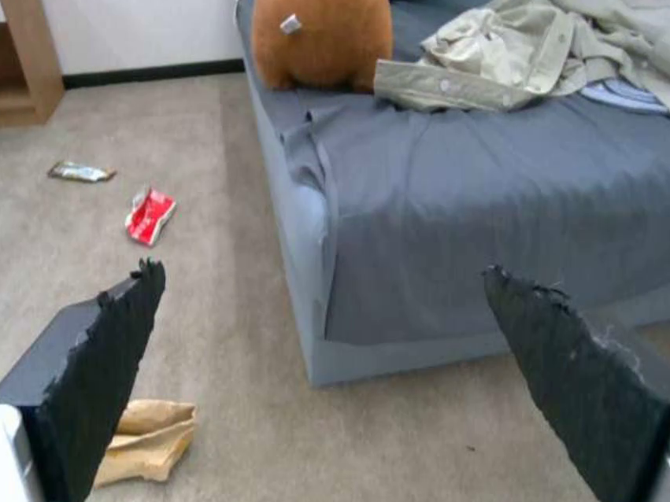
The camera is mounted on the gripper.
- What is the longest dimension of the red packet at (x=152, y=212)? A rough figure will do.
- 146 mm
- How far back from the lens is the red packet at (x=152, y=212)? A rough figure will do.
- 1038 mm
